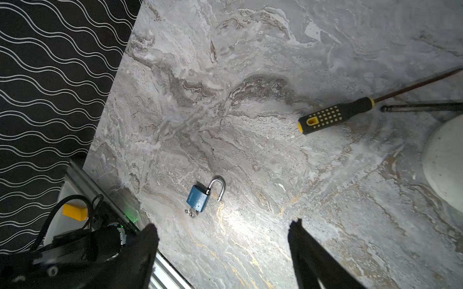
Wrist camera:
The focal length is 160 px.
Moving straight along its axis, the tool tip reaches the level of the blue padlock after 16.8 centimeters.
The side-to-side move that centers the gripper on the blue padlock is 4.5 centimeters to the left.
